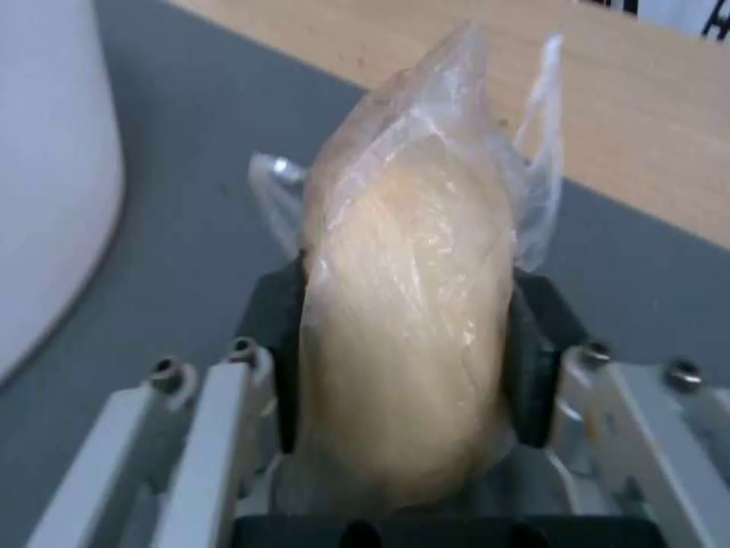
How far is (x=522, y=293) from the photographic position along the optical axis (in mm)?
98

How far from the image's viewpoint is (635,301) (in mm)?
155

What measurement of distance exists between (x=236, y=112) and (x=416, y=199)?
154 millimetres

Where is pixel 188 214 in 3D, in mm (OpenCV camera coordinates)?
(-79, -19, 166)

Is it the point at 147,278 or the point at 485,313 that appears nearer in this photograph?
the point at 485,313

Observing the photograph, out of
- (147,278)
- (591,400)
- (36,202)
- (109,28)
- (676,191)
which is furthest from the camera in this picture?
(109,28)

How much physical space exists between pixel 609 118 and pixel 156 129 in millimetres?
271

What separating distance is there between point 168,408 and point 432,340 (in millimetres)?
59

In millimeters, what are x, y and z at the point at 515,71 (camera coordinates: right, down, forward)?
(107, -106, 263)

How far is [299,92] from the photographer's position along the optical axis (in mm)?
226

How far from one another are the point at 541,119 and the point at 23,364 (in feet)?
0.900

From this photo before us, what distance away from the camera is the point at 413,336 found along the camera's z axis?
0.293ft

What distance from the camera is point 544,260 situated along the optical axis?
0.162 meters

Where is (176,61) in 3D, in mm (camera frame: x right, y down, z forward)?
(-120, -101, 237)

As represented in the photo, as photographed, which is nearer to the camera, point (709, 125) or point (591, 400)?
point (591, 400)

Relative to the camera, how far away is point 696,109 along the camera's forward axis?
9.91 inches

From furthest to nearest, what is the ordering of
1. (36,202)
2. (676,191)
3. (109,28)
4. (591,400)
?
1. (109,28)
2. (676,191)
3. (36,202)
4. (591,400)

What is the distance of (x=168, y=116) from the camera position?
0.205 metres

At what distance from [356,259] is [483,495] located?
64 mm

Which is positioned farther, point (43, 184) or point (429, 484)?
point (43, 184)

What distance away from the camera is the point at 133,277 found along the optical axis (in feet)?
0.480

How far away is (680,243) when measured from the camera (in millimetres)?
176

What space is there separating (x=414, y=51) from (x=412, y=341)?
8.96 inches
